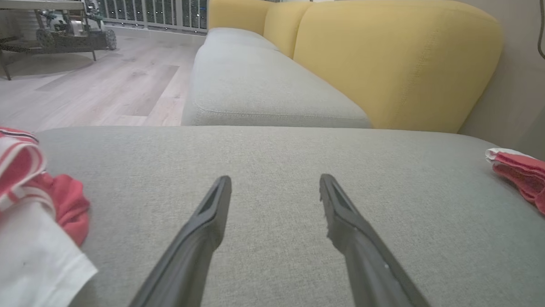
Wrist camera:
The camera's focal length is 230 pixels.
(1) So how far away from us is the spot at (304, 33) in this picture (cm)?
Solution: around 141.9 cm
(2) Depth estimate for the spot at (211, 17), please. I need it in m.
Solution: around 2.572 m
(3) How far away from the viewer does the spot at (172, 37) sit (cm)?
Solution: around 334.9 cm
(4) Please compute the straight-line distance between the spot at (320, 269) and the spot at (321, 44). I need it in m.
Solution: around 1.215 m
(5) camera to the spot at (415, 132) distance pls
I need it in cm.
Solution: around 53.9 cm
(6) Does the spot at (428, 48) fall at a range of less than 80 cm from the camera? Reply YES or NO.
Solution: YES
